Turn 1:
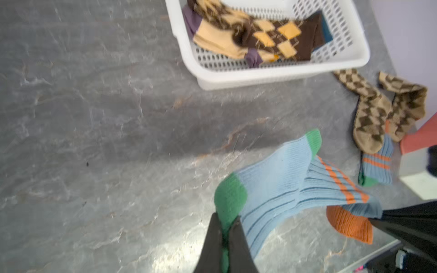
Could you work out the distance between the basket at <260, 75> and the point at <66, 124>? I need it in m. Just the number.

0.288

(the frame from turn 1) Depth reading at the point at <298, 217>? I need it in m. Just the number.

0.297

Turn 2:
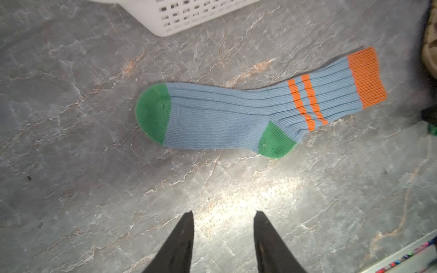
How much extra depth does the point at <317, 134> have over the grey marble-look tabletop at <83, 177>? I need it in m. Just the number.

0.033

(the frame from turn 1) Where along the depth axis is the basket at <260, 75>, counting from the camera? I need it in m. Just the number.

0.208

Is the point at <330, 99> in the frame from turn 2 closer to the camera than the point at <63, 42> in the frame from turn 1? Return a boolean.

true

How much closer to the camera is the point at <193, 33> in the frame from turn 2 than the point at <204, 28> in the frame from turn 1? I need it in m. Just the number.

0.098

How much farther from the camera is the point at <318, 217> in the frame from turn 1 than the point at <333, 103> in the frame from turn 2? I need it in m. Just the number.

0.095

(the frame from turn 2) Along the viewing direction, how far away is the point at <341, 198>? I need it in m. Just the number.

0.212

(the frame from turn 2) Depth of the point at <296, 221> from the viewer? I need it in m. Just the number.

0.204

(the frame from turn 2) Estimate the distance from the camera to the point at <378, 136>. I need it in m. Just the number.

0.221

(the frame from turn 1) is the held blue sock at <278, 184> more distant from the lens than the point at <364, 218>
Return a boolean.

false

